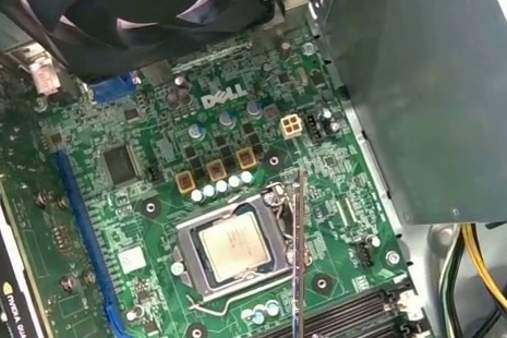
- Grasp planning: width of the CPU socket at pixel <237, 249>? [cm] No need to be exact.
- About 6cm.
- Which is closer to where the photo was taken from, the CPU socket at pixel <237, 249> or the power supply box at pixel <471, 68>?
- The power supply box is the nearer one.
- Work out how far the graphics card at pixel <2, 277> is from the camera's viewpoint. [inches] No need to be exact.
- It's 7in away.
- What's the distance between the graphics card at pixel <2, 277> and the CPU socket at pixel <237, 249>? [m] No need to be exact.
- They're about 0.11m apart.
